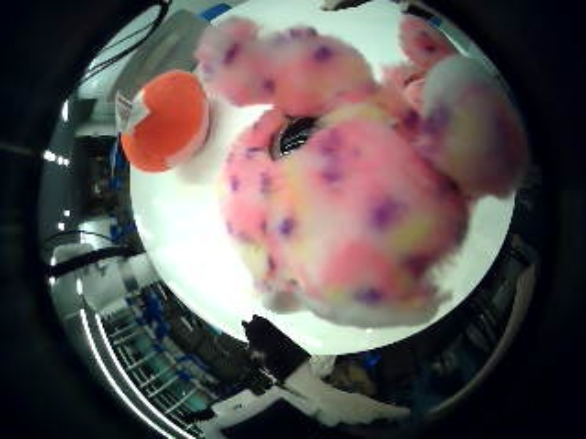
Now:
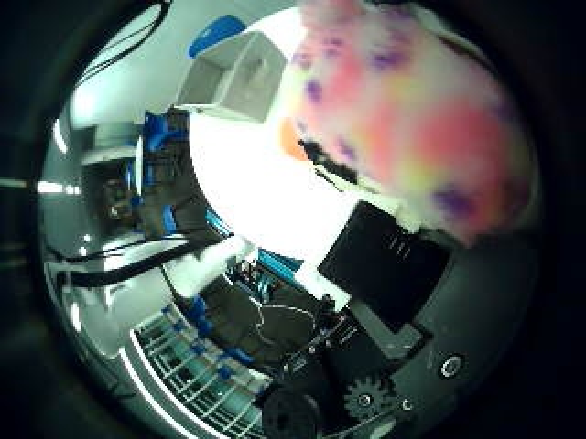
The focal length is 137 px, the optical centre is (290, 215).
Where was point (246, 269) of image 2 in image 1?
hidden
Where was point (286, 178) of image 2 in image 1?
[165, 194]
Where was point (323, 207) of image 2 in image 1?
[196, 254]
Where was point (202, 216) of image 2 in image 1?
hidden
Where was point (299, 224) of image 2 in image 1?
[178, 267]
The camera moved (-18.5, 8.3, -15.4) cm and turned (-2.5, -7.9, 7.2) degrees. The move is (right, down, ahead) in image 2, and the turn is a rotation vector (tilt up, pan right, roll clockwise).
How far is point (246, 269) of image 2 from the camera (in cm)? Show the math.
Match in image 1: hidden, so can't triangulate
Estimated depth ≈ 84.6 cm
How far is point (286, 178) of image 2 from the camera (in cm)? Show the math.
Match in image 1: (165, 194)
Lens distortion: too large to triangulate
Estimated depth ≈ 36.8 cm
